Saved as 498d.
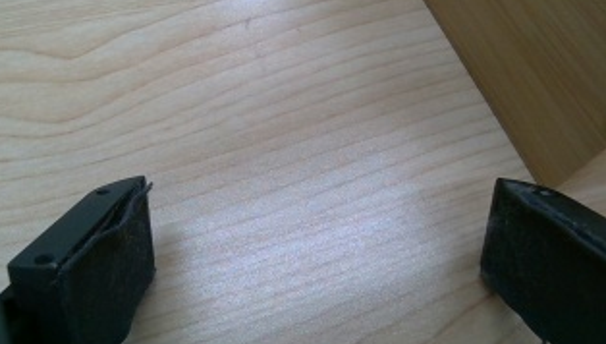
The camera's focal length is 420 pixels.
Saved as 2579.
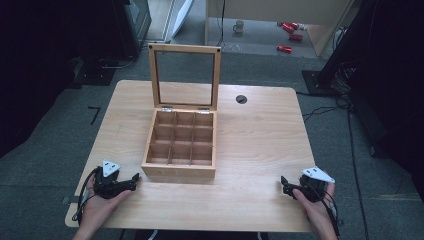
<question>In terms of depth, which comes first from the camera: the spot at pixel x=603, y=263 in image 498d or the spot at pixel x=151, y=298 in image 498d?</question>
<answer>spot at pixel x=603, y=263 in image 498d</answer>
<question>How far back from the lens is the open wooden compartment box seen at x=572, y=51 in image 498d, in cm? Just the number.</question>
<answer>9.7</answer>
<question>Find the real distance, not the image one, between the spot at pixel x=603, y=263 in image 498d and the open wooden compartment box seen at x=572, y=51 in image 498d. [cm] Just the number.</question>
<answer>5.3</answer>
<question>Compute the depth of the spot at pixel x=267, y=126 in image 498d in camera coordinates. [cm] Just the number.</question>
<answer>12.1</answer>
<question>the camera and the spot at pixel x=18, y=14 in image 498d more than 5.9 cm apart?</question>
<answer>Yes</answer>
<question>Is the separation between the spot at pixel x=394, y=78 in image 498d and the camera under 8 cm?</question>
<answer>No</answer>
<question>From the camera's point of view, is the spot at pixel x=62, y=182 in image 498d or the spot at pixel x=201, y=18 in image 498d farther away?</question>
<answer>spot at pixel x=201, y=18 in image 498d</answer>
